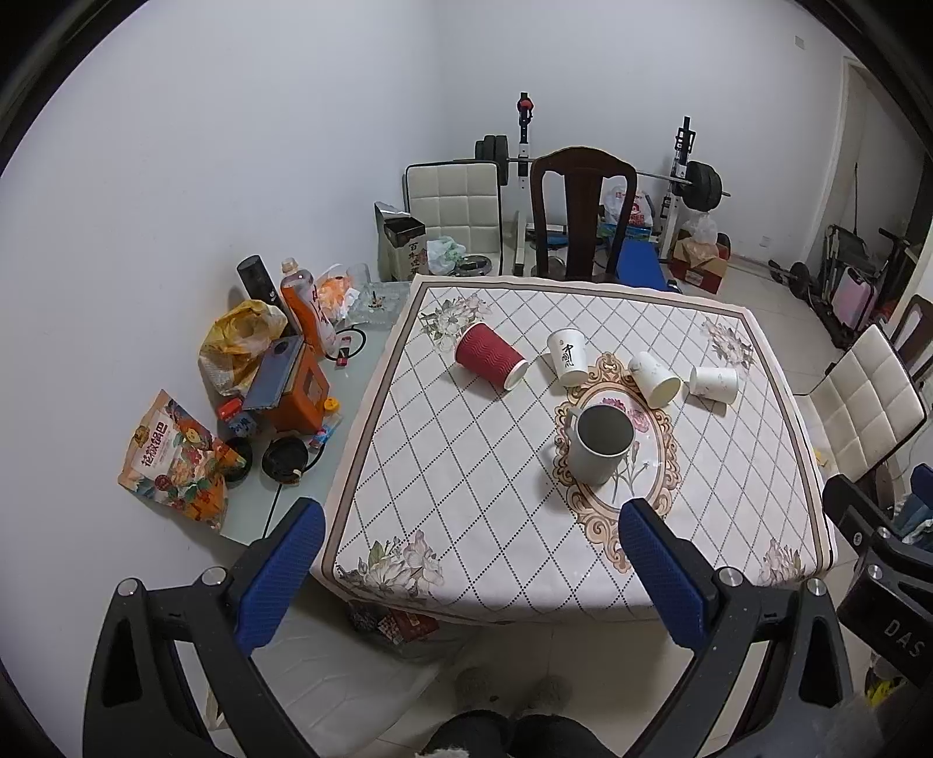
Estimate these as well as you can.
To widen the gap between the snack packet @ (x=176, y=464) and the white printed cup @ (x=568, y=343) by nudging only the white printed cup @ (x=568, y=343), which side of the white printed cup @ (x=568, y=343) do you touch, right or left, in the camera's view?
Left

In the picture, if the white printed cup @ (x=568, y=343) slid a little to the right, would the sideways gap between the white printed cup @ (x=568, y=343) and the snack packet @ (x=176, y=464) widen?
Yes

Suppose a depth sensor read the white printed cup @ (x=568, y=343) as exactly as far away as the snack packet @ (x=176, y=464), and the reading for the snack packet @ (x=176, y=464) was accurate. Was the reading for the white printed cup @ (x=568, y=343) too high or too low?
Too low

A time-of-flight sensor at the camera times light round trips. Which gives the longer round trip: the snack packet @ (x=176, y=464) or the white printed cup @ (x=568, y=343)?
The white printed cup

